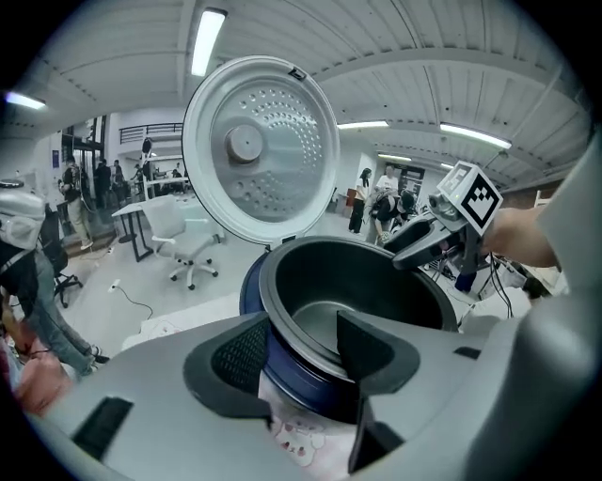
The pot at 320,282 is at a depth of 26.9 cm.
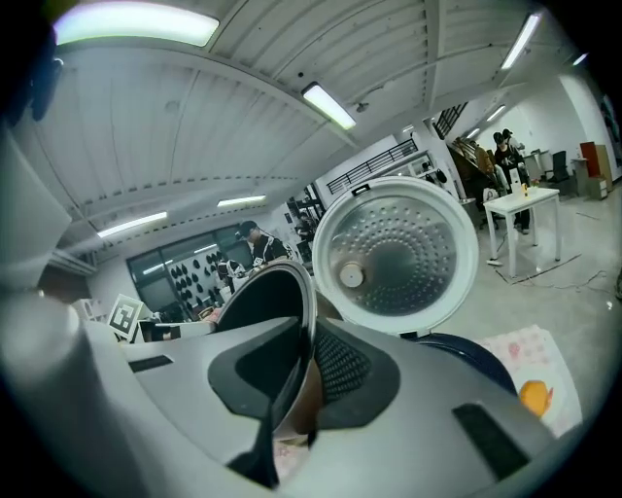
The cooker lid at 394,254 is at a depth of 21.4 cm.
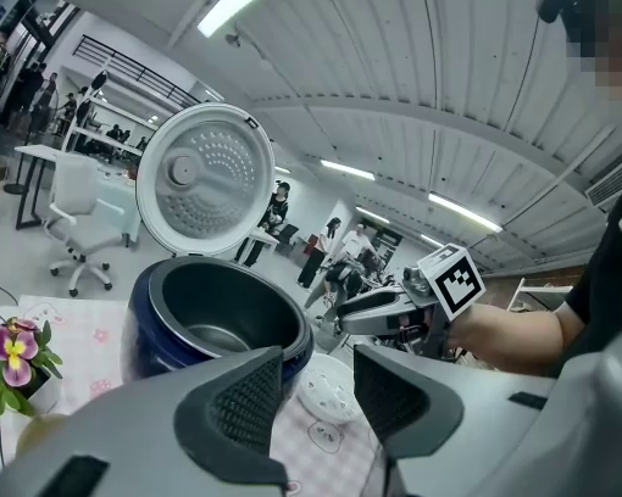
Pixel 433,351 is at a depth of 19.8 cm.
